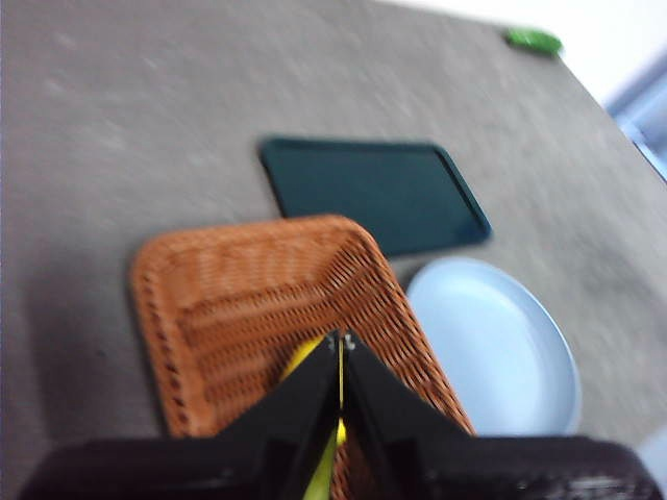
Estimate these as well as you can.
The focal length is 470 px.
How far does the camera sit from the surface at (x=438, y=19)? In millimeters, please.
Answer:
897mm
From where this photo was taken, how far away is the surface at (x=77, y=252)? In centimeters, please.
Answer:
36.1cm
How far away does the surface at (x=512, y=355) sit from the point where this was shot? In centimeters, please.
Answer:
49.1cm
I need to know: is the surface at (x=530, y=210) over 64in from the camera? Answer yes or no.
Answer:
no
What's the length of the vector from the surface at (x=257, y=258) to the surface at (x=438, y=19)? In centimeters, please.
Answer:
72.6cm
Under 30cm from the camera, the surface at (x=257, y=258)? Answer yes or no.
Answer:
no
